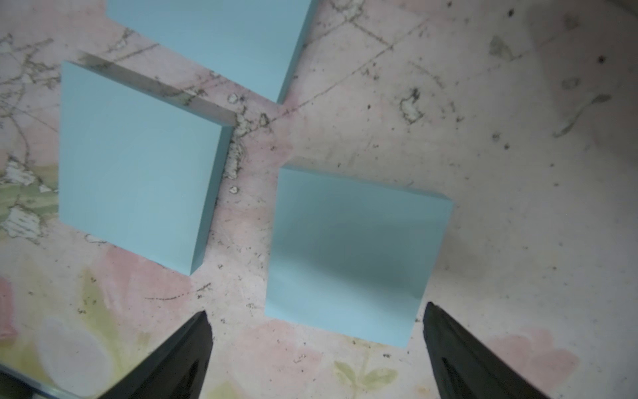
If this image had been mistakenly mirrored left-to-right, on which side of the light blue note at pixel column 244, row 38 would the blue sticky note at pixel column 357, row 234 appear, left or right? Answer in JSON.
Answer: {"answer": "left"}
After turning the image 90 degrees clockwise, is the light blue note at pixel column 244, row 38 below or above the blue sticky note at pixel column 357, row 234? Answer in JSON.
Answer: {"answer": "above"}
